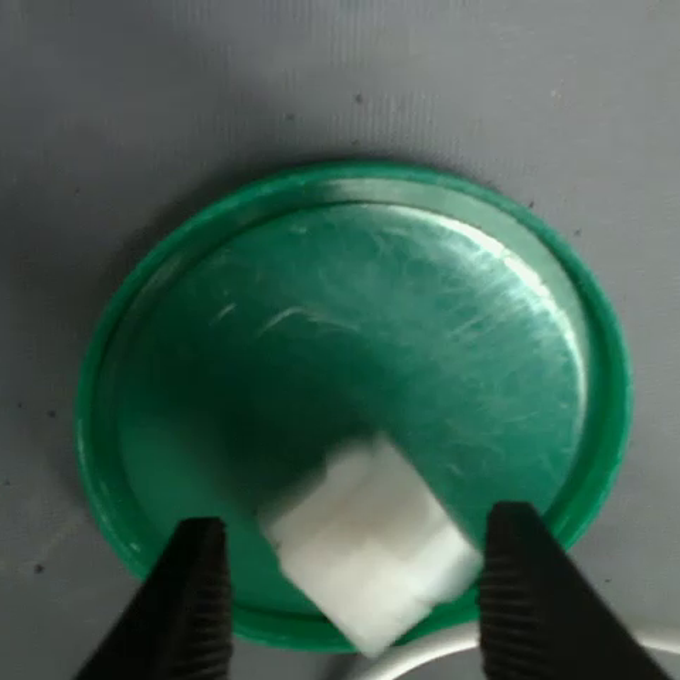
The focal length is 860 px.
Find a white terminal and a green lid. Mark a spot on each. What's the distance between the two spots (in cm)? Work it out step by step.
White terminal: pixel (371, 546), depth ≈ 13.9 cm
Green lid: pixel (342, 312), depth ≈ 13.3 cm
Gap across the image ≈ 3.8 cm
Depth gap = 13.9 - 13.3 = 0.6 cm
Total distance = √(gap across the image² + depth gap²) = √(3.8² + 0.6²) = 3.8 cm
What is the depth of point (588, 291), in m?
0.131
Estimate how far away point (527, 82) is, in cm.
12.2
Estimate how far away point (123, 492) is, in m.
0.143
